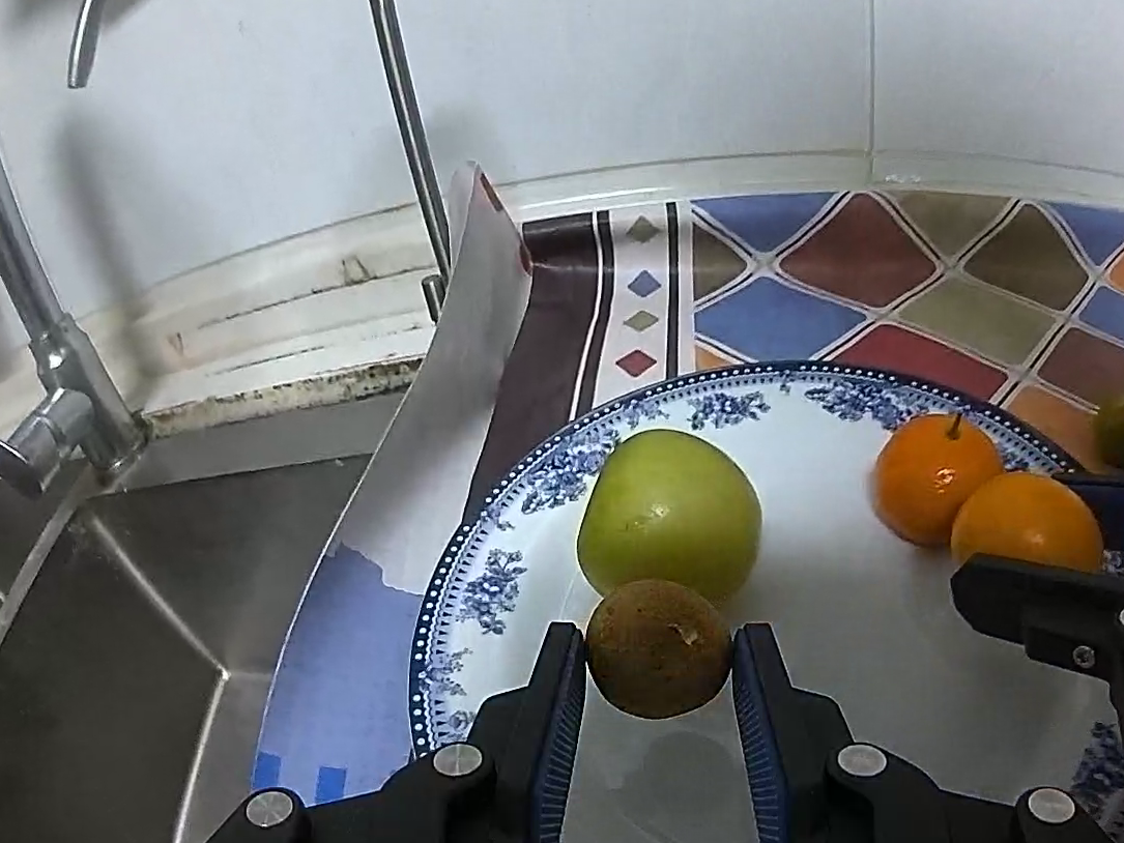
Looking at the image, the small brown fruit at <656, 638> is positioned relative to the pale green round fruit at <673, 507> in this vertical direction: down.
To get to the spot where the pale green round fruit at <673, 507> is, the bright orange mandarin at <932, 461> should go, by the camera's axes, 7 cm left, 1 cm down and 2 cm back.
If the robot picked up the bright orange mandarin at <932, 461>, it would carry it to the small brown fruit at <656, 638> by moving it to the left in the frame.
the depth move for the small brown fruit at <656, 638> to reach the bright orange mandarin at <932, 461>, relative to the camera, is farther
